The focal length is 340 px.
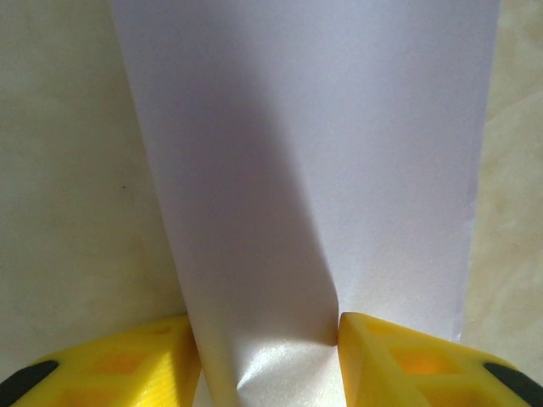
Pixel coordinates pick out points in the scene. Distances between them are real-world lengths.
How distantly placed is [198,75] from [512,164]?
0.10 metres

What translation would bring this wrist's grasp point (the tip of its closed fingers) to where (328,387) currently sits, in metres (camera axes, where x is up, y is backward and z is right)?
(-0.021, -0.008, 0.018)

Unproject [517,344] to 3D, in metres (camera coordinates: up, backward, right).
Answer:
(-0.057, -0.136, 0.104)

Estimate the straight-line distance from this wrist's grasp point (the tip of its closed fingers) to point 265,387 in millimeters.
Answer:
17

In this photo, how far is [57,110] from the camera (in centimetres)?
6.5

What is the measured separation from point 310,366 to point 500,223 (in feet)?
0.26

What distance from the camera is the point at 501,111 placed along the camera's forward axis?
0.310 ft

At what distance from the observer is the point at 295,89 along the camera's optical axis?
0.243 ft

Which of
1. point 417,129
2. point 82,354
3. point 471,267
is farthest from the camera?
point 471,267

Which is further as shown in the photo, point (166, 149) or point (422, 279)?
point (422, 279)

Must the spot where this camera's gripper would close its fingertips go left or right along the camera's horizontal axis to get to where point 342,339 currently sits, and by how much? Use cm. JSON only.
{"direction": "right", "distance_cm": 2.0}

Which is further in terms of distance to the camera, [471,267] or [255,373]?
[471,267]

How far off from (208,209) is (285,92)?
3.1cm

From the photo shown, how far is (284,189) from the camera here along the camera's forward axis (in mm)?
81

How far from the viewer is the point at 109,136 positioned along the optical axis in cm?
6.9

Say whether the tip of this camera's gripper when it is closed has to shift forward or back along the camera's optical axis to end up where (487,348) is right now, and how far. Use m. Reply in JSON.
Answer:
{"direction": "forward", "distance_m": 0.038}

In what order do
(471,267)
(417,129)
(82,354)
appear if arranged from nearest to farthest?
1. (82,354)
2. (417,129)
3. (471,267)

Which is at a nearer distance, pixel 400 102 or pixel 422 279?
pixel 400 102

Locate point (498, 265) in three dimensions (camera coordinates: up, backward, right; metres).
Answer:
(-0.021, -0.117, 0.082)

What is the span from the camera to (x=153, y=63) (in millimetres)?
65

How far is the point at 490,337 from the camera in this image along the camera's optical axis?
0.13 meters

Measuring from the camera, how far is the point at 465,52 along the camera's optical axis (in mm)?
85

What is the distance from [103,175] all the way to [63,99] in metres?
0.02

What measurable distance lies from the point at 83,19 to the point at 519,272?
152 millimetres

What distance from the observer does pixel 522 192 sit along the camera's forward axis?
0.11 m

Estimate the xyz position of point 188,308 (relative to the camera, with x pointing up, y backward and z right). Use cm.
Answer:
(-2.6, -8.5, -2.0)

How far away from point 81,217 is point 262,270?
0.04 meters
